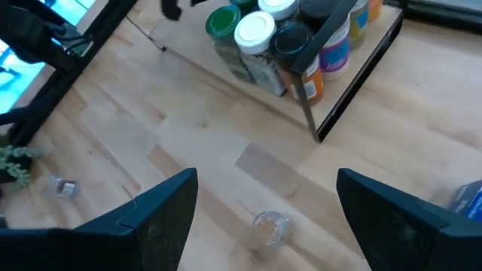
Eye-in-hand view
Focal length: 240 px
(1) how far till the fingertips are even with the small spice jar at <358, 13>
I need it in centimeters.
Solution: About 20.0 centimeters.
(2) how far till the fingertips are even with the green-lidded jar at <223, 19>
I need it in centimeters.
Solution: About 20.9 centimeters.
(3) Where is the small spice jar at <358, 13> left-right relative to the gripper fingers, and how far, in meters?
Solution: Right by 0.113 meters.
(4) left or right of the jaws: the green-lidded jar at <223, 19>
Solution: Left.
